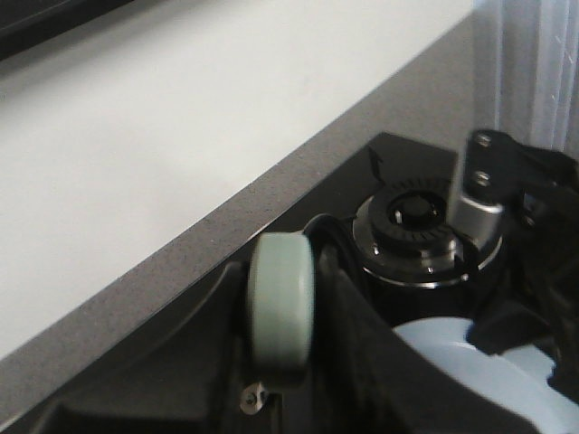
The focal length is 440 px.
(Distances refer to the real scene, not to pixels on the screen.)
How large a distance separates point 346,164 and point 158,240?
0.299 meters

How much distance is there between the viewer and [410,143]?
68.6cm

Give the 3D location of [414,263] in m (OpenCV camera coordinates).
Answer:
(0.136, 0.073, 0.484)

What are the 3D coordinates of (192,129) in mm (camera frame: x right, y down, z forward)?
(-131, -90, 593)

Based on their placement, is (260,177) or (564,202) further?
(260,177)

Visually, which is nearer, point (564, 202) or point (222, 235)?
point (564, 202)

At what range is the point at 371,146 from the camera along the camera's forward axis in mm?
700

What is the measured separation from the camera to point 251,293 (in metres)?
0.103

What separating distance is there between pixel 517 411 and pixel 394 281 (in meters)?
0.189

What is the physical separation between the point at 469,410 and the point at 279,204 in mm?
591

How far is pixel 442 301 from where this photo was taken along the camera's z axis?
45.4 centimetres

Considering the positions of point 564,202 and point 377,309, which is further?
point 377,309

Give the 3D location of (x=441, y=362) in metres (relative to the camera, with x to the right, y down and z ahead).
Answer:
(0.109, 0.119, 0.322)

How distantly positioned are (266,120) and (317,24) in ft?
0.547

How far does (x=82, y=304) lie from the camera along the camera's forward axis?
1.895ft

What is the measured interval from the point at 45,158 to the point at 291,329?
0.470m

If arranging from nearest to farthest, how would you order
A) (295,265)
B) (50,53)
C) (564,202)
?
(295,265) < (564,202) < (50,53)

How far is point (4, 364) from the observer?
52.7 centimetres

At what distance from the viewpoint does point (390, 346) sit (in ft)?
0.261

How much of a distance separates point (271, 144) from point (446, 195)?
290 millimetres

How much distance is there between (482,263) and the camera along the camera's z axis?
1.528ft

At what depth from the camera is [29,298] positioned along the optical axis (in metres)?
0.527

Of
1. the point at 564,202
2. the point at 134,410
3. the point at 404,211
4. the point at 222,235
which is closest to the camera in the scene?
the point at 134,410
